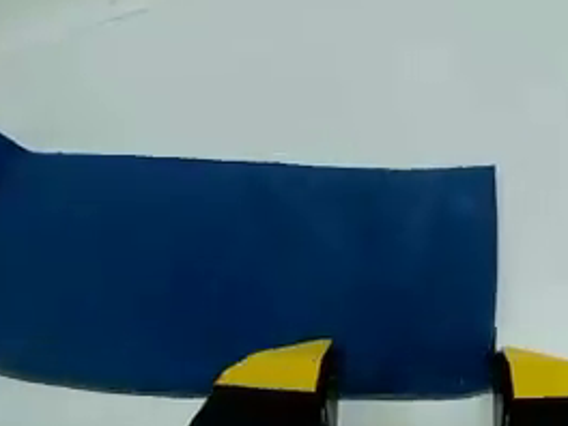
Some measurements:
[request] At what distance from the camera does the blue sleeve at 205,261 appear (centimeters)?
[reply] 17.8cm.
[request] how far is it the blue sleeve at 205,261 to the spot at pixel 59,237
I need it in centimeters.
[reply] 8.7cm.
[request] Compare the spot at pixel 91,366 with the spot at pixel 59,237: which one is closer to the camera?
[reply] The spot at pixel 91,366.
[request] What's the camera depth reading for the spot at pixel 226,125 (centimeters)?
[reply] 22.6cm.
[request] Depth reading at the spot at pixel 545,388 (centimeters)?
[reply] 7.8cm.
